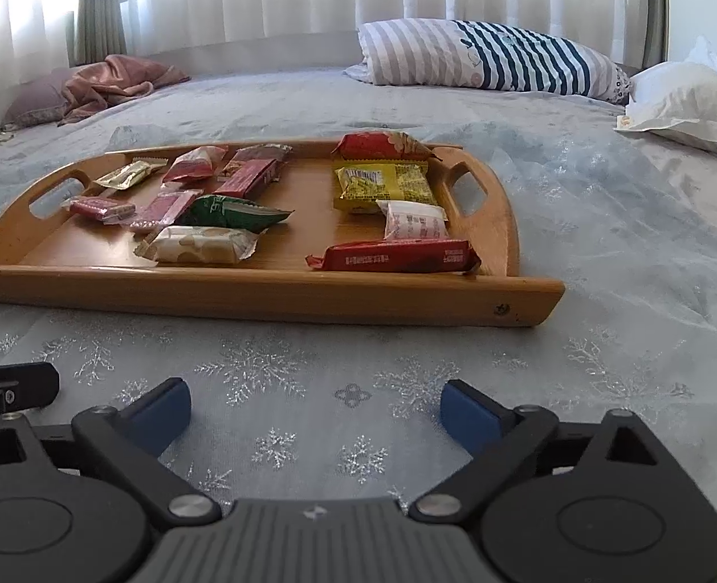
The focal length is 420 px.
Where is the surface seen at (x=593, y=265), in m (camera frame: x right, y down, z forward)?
(0.150, -0.015, 0.241)

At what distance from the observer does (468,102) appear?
0.835 meters

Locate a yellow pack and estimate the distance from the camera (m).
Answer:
[382,186], 0.297 m

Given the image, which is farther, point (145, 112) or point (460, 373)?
point (145, 112)

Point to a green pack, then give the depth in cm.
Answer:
(231, 212), 24.3 cm

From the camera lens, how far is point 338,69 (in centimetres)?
139.1

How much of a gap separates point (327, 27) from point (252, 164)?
140.2 cm

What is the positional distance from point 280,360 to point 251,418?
34mm

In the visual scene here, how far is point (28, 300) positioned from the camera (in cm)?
19.6

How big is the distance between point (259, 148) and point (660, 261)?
0.349 meters

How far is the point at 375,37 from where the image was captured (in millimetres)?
1072

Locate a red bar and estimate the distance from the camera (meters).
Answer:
(396,256), 0.195 meters

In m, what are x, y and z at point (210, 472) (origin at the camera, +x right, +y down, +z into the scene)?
(-0.049, 0.061, 0.128)

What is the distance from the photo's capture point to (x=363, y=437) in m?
0.145

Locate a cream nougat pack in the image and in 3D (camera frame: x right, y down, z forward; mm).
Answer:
(202,245), at (-85, -26, 222)

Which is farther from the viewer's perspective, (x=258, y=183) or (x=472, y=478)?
(x=258, y=183)

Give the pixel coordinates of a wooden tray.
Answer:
(253,292)

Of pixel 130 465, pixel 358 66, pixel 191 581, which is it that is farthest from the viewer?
pixel 358 66

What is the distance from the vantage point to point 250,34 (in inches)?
55.29

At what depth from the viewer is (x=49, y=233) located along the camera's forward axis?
0.875 ft

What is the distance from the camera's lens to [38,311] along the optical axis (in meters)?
0.196

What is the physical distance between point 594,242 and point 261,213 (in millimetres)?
225
